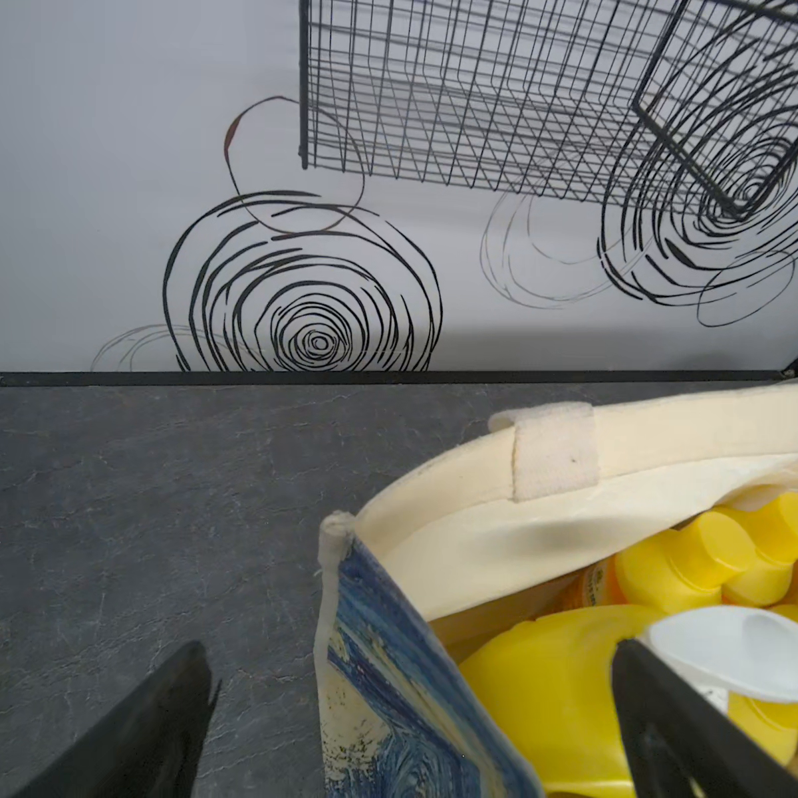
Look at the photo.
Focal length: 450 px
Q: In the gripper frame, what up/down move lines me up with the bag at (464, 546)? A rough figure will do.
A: 0.04 m down
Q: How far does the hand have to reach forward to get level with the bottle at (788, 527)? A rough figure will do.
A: roughly 0.11 m
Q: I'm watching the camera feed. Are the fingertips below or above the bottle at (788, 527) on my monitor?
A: below
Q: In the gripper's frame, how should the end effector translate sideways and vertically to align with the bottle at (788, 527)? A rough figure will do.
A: 0.19 m to the right; 0.06 m down
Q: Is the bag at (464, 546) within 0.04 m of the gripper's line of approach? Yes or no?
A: no
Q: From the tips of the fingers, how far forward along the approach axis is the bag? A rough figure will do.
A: roughly 0.08 m
